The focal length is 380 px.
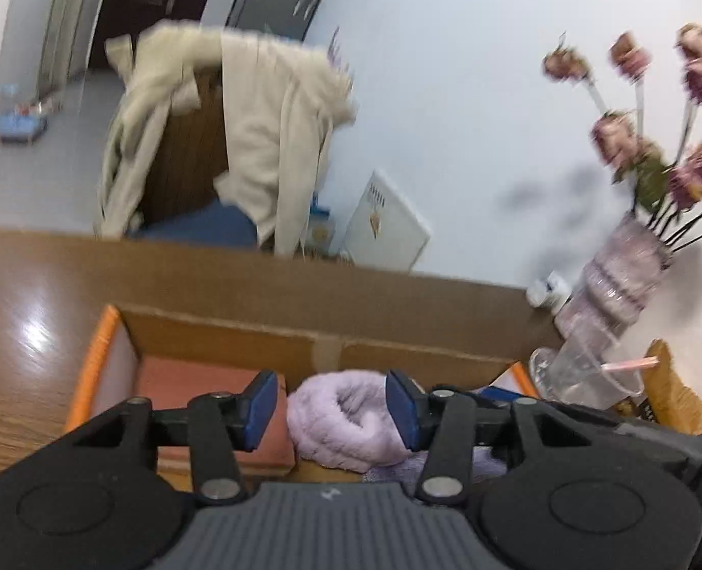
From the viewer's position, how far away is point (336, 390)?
0.223 meters

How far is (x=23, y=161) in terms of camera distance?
4.823 feet

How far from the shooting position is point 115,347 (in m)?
0.184

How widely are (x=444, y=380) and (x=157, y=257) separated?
294 mm

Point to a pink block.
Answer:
[192, 382]

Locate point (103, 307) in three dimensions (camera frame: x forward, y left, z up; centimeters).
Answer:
(26.9, 20.6, -1.9)

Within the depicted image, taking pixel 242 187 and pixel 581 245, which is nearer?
pixel 581 245

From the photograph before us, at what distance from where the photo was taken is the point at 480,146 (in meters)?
0.940

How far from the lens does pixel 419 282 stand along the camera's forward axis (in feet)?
1.688

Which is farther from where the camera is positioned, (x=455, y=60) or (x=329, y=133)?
(x=455, y=60)

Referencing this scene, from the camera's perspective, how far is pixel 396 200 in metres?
1.236

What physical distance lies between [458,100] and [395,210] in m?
0.421

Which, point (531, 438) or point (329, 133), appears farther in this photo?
point (329, 133)

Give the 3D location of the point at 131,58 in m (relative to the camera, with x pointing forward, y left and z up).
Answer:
(0.620, 0.474, 0.499)

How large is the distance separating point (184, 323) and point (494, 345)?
1.278 ft

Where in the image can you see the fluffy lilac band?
(342, 423)

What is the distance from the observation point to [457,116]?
1019mm

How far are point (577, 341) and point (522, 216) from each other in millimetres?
480

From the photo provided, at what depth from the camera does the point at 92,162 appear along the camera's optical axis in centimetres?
172.9
